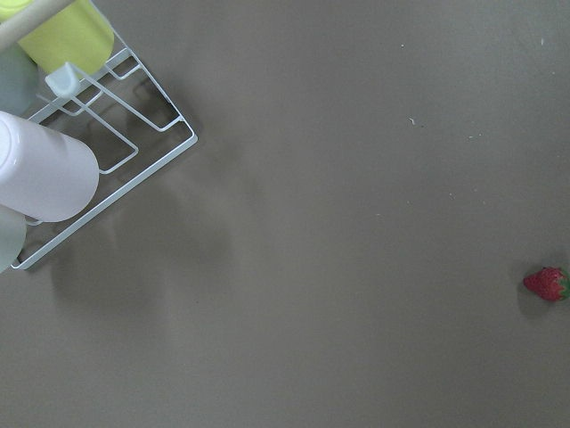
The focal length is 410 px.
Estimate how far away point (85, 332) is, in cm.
41.1
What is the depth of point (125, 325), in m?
0.410
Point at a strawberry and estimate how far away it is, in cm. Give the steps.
Position in the image: (549, 283)
Edge pixels: (546, 267), (546, 300)
Apparent size = 300 - 267 = 33 px
Physical size: about 2.9 cm
Depth = focal length * physical size / apparent size = 410 * 2.9 / 33 = 36.0 cm
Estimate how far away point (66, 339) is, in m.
0.411
